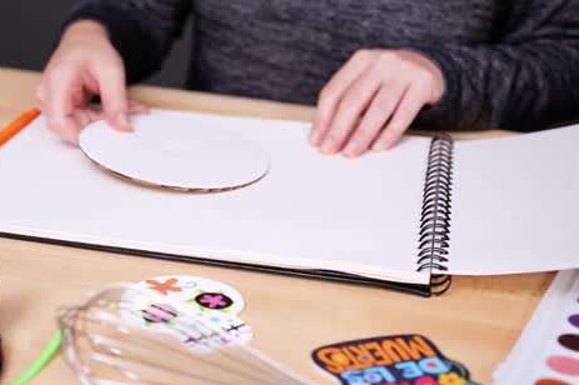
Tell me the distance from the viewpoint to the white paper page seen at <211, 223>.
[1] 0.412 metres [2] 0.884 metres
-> [2]
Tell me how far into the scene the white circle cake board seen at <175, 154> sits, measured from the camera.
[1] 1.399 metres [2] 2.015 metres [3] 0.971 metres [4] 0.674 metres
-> [3]
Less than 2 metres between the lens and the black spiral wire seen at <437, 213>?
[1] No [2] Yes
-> [2]
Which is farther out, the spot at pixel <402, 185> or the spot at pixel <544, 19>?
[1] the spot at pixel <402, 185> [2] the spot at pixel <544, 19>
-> [2]
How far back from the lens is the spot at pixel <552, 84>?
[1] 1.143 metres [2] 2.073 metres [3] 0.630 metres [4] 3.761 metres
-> [1]
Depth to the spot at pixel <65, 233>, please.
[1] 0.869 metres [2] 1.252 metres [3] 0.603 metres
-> [1]
